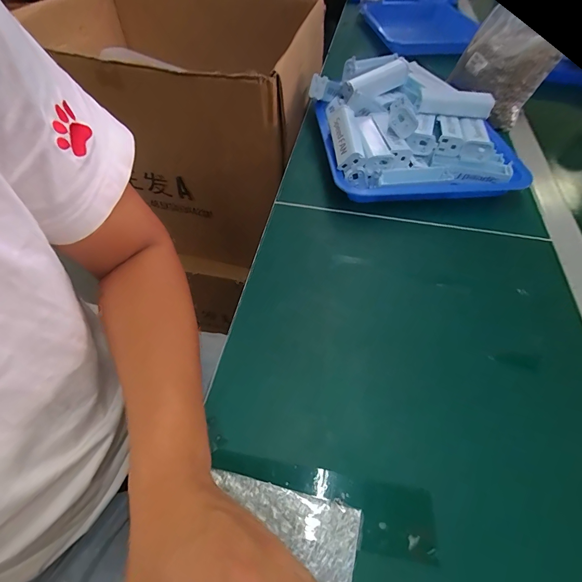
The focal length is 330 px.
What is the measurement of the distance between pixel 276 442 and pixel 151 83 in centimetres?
50.9

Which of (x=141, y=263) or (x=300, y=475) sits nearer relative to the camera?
(x=300, y=475)

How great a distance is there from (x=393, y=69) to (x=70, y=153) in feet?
1.77

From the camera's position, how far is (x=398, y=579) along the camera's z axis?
21.6 centimetres

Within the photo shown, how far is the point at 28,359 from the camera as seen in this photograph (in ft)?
0.77

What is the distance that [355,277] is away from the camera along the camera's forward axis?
0.38 meters

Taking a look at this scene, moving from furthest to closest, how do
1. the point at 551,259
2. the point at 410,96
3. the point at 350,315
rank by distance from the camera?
the point at 410,96 → the point at 551,259 → the point at 350,315

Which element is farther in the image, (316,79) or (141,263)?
(316,79)

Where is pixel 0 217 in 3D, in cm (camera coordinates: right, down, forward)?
(-16.6, -4.2, 18.9)

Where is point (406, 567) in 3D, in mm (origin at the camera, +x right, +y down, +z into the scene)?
(77, 184, 219)

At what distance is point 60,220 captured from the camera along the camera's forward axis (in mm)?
238

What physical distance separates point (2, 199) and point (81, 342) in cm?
12.2

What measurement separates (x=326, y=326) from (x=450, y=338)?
0.13 metres

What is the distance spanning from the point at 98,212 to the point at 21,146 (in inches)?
2.48

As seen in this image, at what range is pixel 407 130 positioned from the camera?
0.43m

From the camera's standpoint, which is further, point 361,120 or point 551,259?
point 361,120

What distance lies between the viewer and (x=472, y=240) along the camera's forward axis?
0.41m

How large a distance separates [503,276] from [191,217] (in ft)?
1.82

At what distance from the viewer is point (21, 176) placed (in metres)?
0.21

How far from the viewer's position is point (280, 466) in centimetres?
25.3

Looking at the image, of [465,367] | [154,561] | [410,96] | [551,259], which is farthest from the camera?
[410,96]

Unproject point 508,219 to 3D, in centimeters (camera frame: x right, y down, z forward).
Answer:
(27.3, -9.0, 41.4)

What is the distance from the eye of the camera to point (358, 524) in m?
0.23
